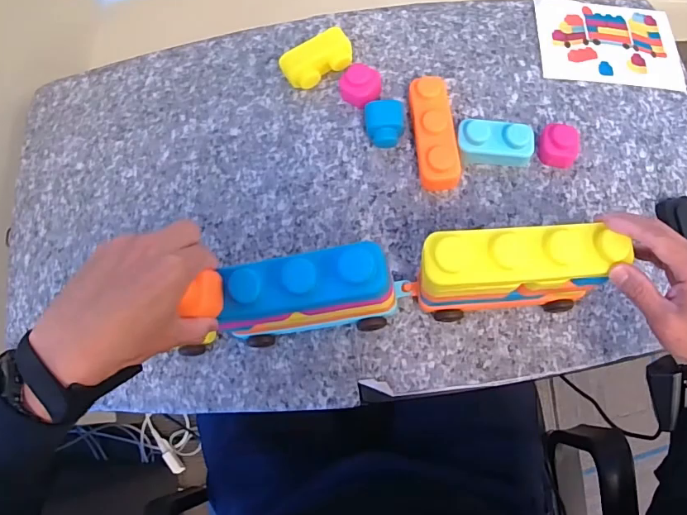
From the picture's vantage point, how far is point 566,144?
0.529 metres

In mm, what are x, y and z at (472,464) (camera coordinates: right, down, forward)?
(150, 251, 563)

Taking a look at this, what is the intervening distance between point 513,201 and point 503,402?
0.989 feet

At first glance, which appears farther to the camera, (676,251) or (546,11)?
(546,11)

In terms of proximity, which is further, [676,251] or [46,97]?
[46,97]

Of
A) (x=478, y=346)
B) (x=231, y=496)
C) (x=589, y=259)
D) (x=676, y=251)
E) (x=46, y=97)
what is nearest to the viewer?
(x=676, y=251)

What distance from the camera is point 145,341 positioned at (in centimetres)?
32.5

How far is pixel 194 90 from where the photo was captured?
647 millimetres

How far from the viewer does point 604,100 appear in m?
0.571

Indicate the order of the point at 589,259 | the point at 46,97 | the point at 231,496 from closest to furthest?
the point at 589,259, the point at 231,496, the point at 46,97

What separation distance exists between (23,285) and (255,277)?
452mm

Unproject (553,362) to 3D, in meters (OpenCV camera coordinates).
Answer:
(0.227, 0.119, 0.515)

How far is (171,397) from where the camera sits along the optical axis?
562 mm

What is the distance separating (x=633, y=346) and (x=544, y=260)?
0.234 metres

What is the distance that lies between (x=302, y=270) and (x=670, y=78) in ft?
1.847

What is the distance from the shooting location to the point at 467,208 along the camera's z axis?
56.4 centimetres

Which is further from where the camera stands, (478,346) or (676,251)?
(478,346)

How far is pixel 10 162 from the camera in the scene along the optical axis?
0.845 metres

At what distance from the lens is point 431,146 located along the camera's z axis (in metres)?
0.544

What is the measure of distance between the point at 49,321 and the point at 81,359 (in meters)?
0.034

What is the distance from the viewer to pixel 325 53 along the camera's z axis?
59.5 cm

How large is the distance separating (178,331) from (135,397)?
0.876 ft

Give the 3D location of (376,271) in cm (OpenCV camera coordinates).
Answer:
(2.5, 1.1, 39.4)
